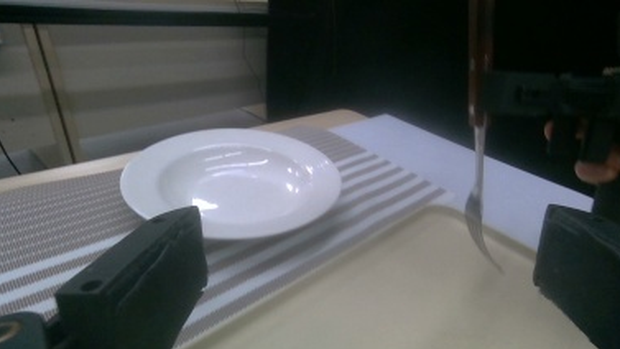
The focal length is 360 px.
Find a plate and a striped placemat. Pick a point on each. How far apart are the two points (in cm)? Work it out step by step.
Plate: pixel (260, 181), depth ≈ 40.9 cm
Striped placemat: pixel (56, 221), depth ≈ 31.9 cm
Offset in the image plane ≈ 17.1 cm
Depth offset = 40.9 - 31.9 = 9.0 cm
Straight-line distance = √(offset in the image plane² + depth offset²) = √(17.1² + 9.0²) = 19.3 cm
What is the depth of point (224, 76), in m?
1.670
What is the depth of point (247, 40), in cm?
165.3
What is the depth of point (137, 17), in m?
0.956
